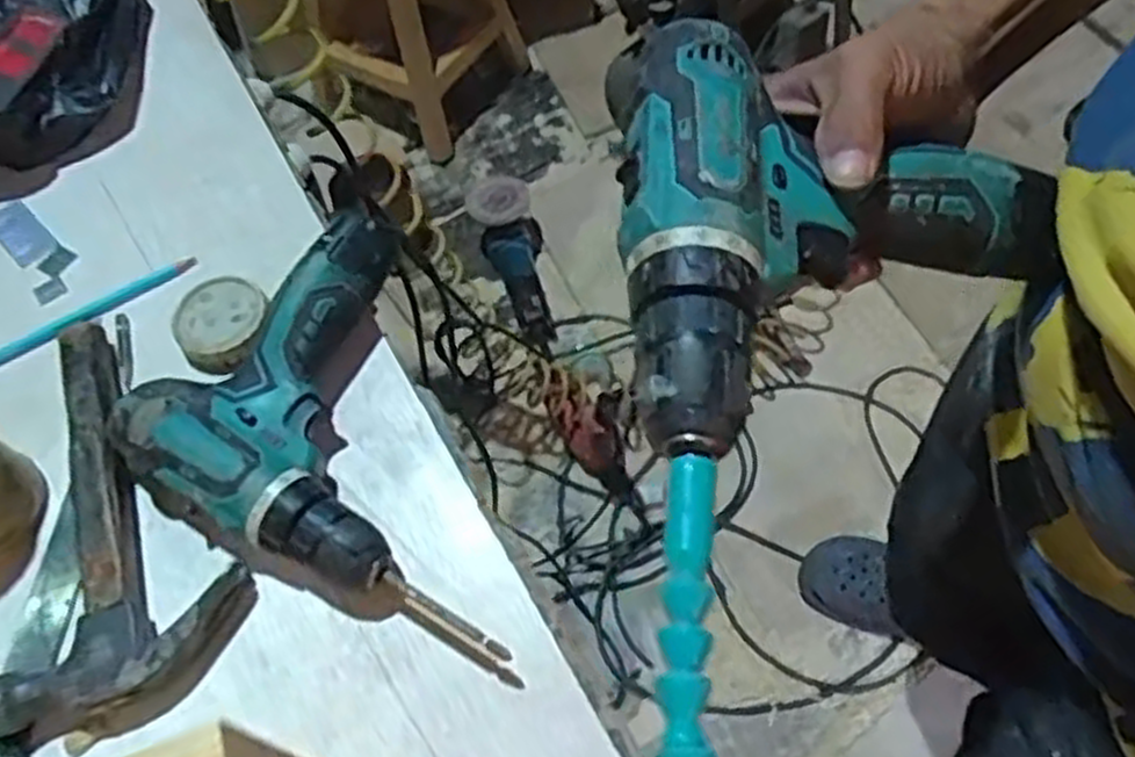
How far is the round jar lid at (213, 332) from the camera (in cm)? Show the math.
Opposite edges: (237, 277), (195, 369)
Actual span ≈ 6.5 cm
Apparent span = √((237 - 195)² + (369 - 277)²) = 101 px
Focal length ≈ 920 px
Depth = focal length · actual span / apparent span = 920 · 6.5 / 101 = 59.2 cm
